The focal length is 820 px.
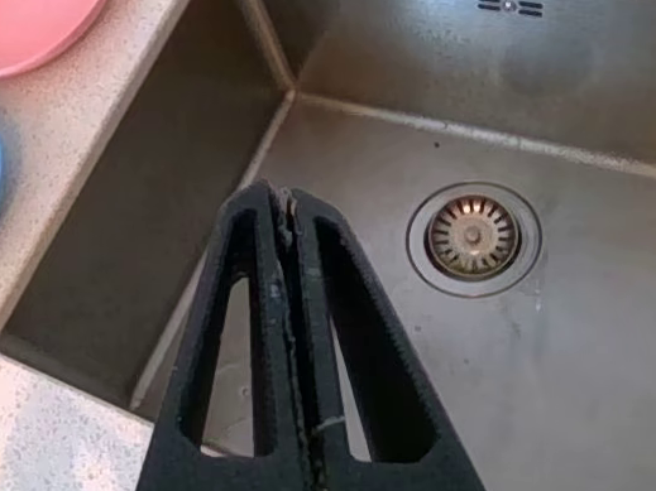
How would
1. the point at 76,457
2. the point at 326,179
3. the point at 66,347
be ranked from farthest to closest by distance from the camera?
the point at 326,179 → the point at 66,347 → the point at 76,457

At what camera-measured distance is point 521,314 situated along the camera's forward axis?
2.313 feet

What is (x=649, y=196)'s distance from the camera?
28.62 inches

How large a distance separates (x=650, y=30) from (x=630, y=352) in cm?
24.3

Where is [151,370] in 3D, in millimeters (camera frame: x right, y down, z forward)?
(-165, 115, 735)

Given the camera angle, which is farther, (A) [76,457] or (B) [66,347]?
(B) [66,347]

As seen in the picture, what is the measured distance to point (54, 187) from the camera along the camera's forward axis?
2.002 ft

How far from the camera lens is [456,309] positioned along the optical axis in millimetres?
717

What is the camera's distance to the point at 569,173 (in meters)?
0.750

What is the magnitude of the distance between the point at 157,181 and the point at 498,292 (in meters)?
0.305

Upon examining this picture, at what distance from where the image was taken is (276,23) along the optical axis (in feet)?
2.496

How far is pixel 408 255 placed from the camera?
74.8 cm

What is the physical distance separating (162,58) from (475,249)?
1.036 ft

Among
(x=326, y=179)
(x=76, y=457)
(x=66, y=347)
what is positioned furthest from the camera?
(x=326, y=179)

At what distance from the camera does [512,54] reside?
0.683 meters

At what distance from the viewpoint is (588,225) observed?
0.728m

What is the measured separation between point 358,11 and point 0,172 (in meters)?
0.327

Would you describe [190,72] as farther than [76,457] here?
Yes

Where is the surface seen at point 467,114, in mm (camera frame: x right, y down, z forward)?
(121, -119, 770)

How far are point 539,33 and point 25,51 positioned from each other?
41.9 centimetres

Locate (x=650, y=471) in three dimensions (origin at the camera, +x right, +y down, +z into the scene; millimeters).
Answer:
(231, 166, 637)

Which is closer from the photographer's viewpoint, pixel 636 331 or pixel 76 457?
pixel 76 457

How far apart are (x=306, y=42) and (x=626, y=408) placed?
1.354ft
